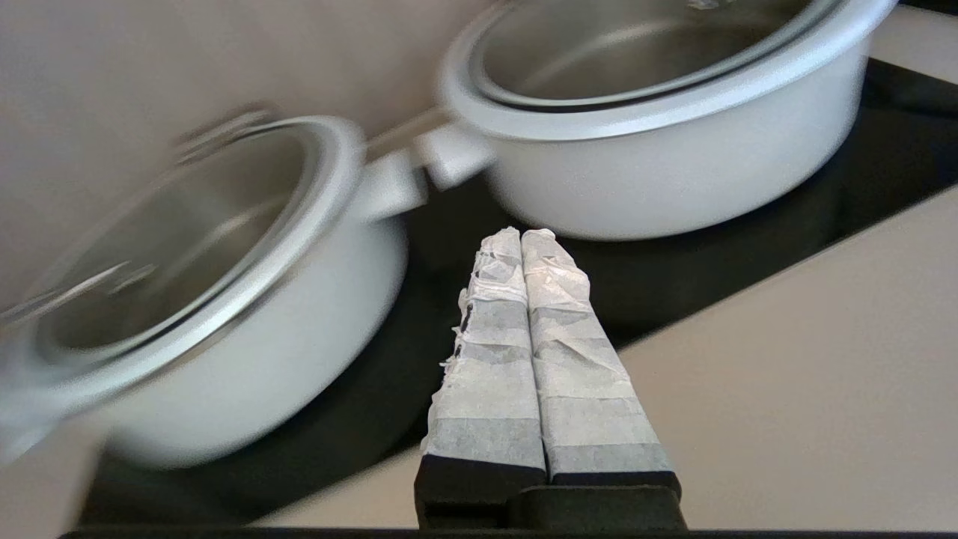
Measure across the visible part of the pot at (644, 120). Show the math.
Actual size: about 30.1 cm
Opposite edges: (453, 120), (854, 120)
Size in the image = 854 - 453 = 401 px
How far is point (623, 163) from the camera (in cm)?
31.5
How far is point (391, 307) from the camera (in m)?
0.421
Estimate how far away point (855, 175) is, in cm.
35.8
